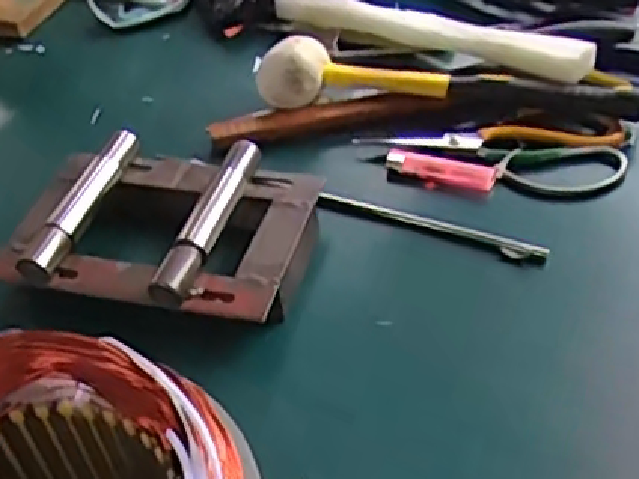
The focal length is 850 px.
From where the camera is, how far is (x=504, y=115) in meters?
0.639

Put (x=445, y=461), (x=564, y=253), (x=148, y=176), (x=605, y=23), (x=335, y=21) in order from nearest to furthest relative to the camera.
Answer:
1. (x=445, y=461)
2. (x=564, y=253)
3. (x=148, y=176)
4. (x=605, y=23)
5. (x=335, y=21)

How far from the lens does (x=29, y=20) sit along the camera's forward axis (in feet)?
2.761

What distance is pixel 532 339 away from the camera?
0.514 m

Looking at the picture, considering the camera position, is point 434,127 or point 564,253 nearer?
point 564,253

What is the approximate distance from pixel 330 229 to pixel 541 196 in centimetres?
14.7

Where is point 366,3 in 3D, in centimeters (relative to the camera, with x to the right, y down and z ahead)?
(4.1, -20.5, 73.8)

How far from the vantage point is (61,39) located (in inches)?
32.81

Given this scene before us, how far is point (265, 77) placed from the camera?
25.91 inches

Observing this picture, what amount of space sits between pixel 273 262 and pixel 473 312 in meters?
0.129

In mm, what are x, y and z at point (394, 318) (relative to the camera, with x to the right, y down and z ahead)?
(46, 49, 523)

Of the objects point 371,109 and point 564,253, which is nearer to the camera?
point 564,253

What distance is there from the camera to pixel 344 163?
63.5 cm

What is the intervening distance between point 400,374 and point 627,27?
369 mm

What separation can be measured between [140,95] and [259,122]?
135 mm

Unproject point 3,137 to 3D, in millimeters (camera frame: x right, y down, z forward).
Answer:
(-263, -85, 704)

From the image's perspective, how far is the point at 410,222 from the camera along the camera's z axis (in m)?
0.578

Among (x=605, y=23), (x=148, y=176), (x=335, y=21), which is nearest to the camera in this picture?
(x=148, y=176)

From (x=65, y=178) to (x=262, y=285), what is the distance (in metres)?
0.191

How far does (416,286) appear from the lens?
540 millimetres

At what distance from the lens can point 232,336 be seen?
520mm

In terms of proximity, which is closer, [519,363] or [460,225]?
[519,363]

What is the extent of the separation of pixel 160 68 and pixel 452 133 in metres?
0.279
